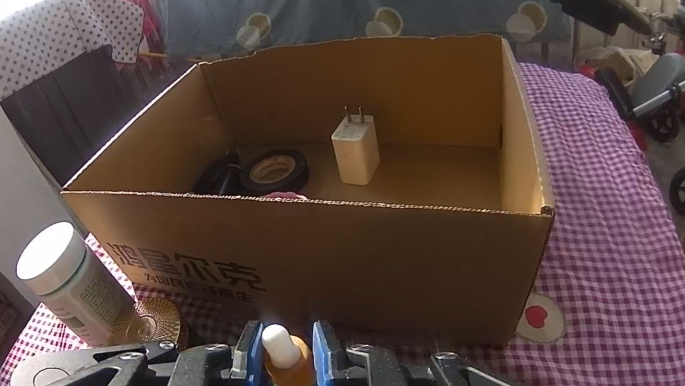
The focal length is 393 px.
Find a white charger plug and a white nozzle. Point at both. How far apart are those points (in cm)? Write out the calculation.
White charger plug: pixel (356, 149), depth: about 29.5 cm
White nozzle: pixel (277, 340), depth: about 11.9 cm
Difference across the image: about 11.4 cm
Depth difference = 29.5 - 11.9 = 17.6 cm
Total distance = sqrt(difference across the image^2 + depth difference^2) = sqrt(11.4^2 + 17.6^2) = 21.0 cm
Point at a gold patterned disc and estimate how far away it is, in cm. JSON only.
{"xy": [151, 324], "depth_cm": 22.0}
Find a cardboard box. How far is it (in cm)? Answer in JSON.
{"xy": [344, 278], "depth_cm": 19.2}
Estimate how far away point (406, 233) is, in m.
0.154
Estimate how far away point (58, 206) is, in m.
0.939
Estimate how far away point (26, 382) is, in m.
0.120
